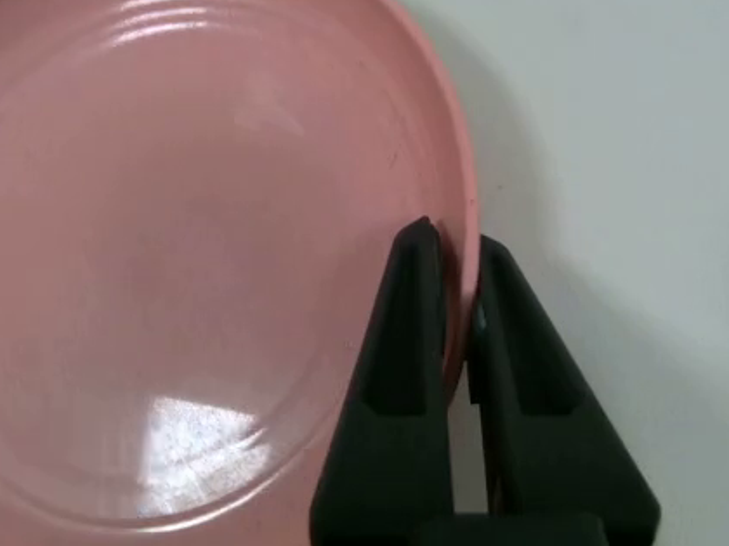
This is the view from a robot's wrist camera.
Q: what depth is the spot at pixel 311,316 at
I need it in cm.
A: around 14.5 cm
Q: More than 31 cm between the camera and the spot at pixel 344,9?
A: no
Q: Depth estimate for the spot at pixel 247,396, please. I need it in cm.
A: around 14.4 cm
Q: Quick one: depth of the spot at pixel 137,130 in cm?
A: around 16.7 cm
